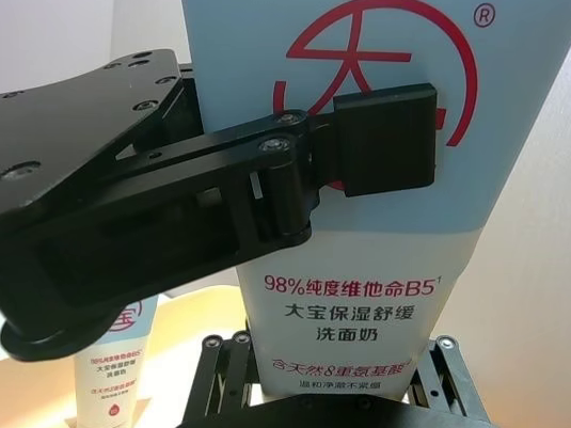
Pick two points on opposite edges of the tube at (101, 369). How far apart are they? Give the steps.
True size ~ 5.4 cm
Endpoints: (75, 364), (139, 377)
Size in the image = sqrt((139 - 75)**2 + (377 - 364)**2) = 65 px
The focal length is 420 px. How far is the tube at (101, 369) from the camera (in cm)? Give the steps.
Distance = focal length * true size / size in the image = 420 * 5.4 / 65 = 34.9 cm
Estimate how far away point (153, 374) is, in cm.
48.1
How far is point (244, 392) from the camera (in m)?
0.133
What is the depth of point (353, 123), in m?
0.072
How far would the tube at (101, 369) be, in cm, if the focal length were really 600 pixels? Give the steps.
Distance = focal length * true size / size in the image = 600 * 5.4 / 65 = 49.8 cm
